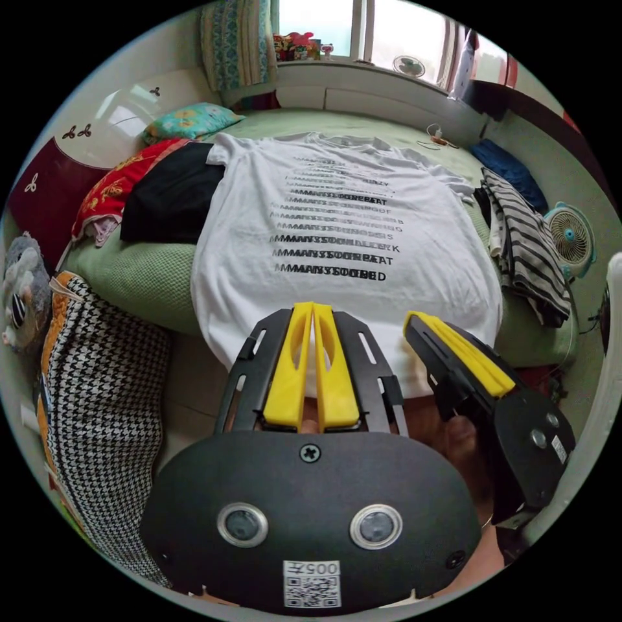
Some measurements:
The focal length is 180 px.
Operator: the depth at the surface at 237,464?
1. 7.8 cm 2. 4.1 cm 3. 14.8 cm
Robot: 2. 4.1 cm
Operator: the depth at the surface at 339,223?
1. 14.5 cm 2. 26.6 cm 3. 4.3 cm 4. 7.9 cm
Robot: 2. 26.6 cm
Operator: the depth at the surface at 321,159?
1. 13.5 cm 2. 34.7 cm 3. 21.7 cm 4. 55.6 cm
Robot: 2. 34.7 cm
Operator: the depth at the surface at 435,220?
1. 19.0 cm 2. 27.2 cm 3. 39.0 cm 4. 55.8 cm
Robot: 2. 27.2 cm
